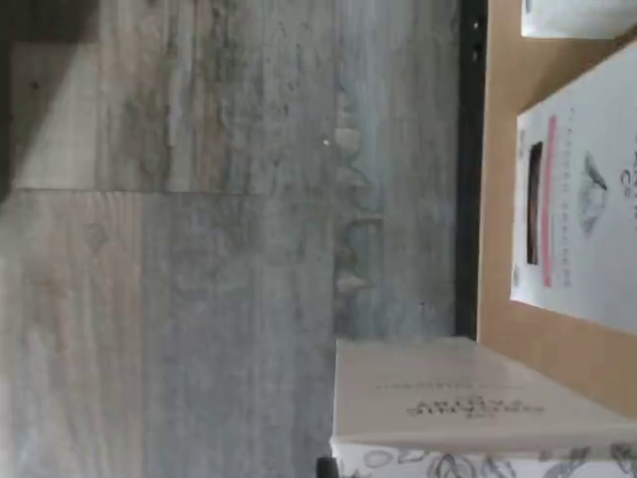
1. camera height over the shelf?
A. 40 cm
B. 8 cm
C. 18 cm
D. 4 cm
A.
